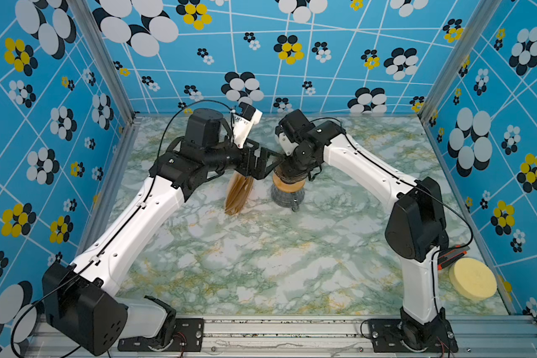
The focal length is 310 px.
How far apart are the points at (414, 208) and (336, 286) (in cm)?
43.3
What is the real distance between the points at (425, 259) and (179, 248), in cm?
63.8
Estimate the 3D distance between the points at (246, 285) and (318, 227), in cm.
27.1
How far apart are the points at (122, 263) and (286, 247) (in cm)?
55.5
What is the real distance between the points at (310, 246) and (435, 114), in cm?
74.4
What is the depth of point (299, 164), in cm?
77.5
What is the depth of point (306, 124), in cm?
72.4
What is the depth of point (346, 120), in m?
1.219
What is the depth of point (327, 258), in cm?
87.9
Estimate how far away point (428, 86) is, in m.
1.160
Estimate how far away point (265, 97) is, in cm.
121.5
